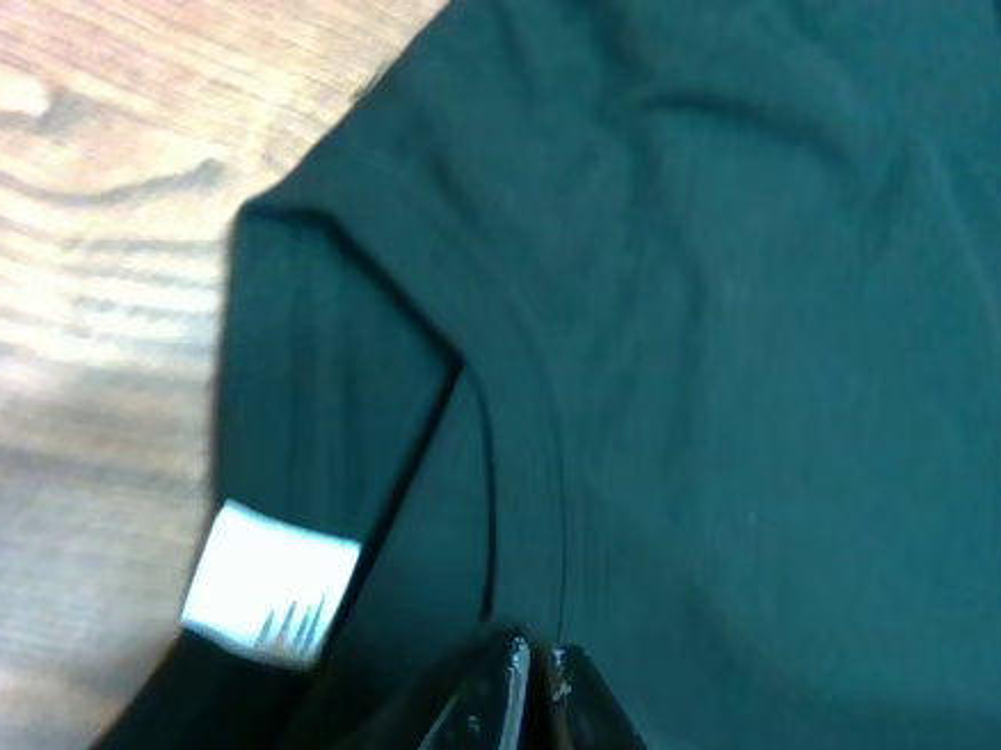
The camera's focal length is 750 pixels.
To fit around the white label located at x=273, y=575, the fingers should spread 3.2 cm.
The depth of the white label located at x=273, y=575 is 17.1 cm.
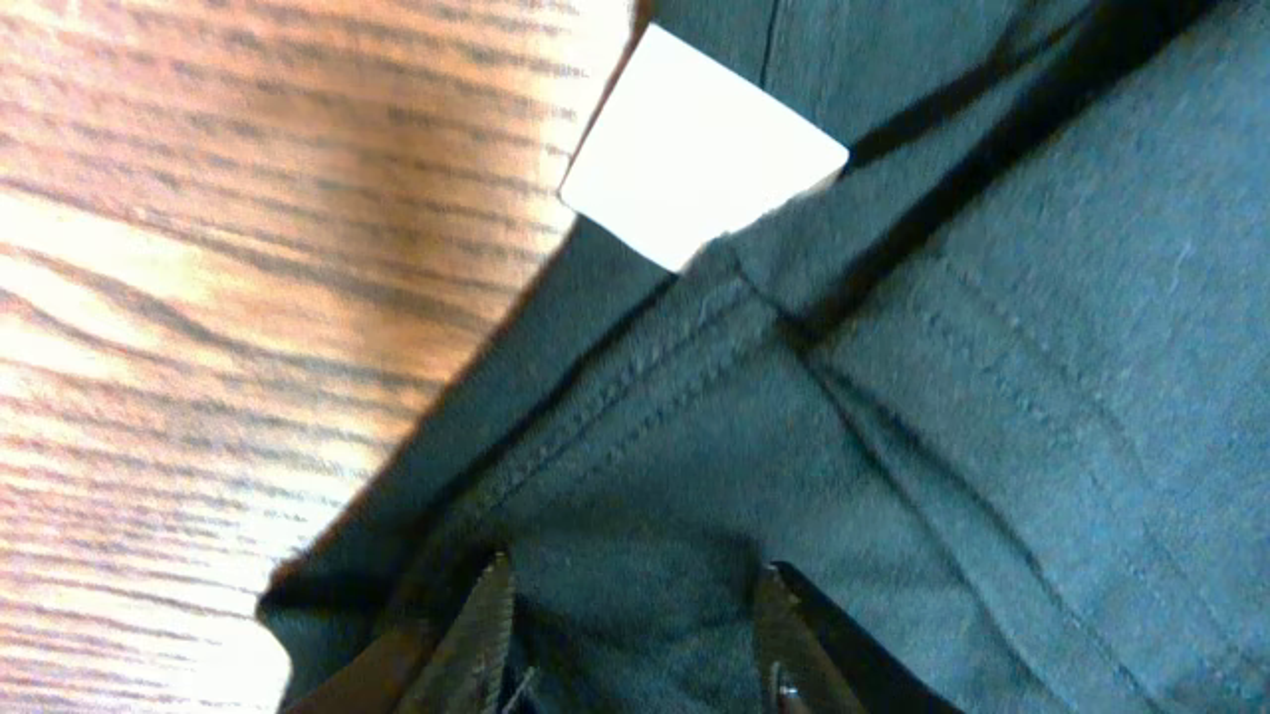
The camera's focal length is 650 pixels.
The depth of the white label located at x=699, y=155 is 9.3 cm.
